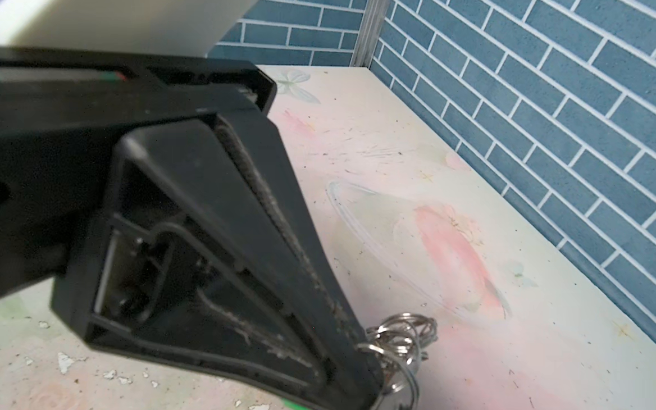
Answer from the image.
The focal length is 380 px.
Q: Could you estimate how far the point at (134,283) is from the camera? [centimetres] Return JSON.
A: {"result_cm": 9.9}
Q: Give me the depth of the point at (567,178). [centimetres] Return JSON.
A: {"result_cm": 54.1}
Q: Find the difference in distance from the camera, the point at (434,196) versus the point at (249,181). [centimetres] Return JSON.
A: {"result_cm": 46.0}
